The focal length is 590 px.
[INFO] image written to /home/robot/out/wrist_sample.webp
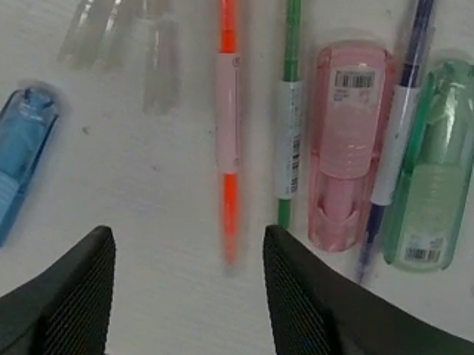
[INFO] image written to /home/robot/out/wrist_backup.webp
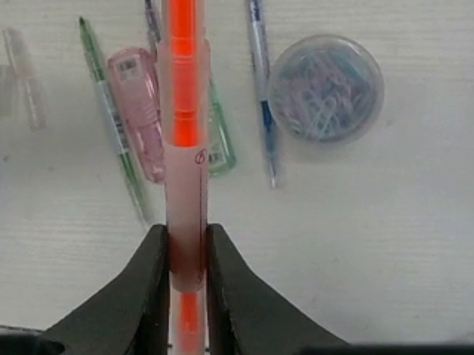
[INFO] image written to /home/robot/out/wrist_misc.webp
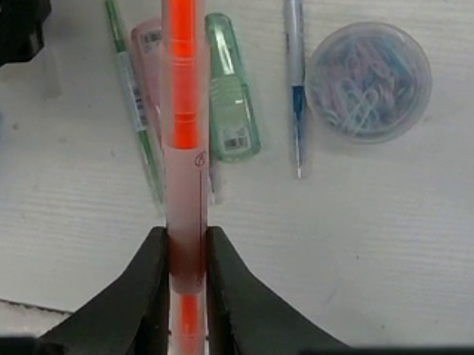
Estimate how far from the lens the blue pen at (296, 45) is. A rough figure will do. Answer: 33 centimetres.
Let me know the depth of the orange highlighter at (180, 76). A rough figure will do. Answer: 11 centimetres.
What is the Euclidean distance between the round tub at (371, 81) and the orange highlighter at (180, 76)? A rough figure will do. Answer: 20 centimetres.
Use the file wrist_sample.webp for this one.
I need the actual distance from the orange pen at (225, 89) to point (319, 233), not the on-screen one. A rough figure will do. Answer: 7 centimetres.
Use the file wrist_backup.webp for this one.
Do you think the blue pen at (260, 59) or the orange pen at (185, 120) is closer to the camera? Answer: The orange pen.
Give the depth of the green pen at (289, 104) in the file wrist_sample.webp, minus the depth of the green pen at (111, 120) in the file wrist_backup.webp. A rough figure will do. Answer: -15 centimetres.
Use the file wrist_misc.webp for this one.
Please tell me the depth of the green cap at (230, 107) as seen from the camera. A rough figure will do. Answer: 33 centimetres.
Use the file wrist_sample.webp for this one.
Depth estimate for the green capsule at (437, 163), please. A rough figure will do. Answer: 22 centimetres.
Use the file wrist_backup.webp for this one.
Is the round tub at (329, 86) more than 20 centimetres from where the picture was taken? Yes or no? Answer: Yes.
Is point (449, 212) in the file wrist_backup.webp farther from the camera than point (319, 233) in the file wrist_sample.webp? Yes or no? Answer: Yes.
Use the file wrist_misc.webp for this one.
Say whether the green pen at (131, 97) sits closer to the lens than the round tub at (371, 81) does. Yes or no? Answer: No.
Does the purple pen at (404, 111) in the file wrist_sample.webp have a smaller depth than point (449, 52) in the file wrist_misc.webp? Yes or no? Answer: Yes.
